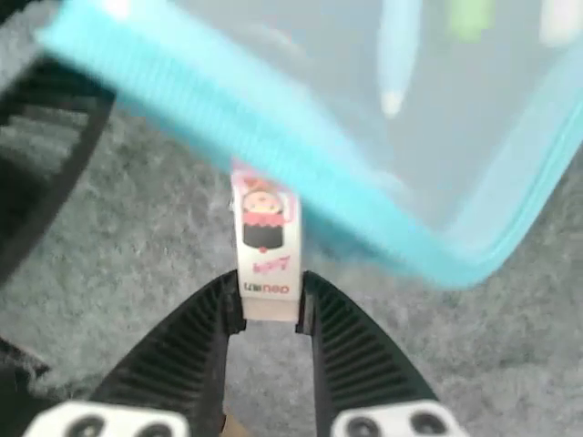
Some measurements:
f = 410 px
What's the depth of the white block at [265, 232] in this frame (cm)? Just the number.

10.7

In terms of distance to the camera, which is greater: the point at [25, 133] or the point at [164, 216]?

point at [164, 216]

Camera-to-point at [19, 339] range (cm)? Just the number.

24.3

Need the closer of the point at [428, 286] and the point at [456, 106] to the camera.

point at [456, 106]

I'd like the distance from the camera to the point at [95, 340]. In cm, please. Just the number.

24.1

